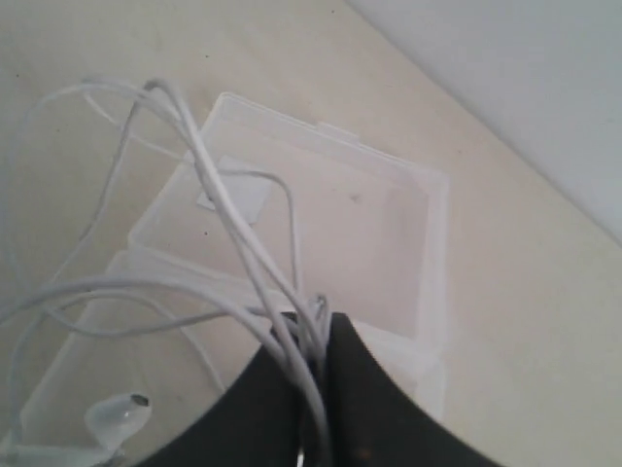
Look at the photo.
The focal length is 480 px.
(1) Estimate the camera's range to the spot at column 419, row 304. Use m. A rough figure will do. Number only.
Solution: 0.19
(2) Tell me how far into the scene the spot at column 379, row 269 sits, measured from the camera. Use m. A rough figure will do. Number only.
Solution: 0.20
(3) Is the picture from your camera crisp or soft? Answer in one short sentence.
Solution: The picture is soft and slightly blurry.
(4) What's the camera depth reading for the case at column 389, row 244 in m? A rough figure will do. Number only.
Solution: 0.21
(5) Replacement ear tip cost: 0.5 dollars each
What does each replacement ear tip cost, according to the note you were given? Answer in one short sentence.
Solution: Each replacement ear tip costs 0.5 dollars.
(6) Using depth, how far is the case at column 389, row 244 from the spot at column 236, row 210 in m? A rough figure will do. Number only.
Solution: 0.07
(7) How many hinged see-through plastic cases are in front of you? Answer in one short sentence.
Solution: There is one see-through plastic case.
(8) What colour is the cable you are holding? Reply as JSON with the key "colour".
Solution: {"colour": "white"}
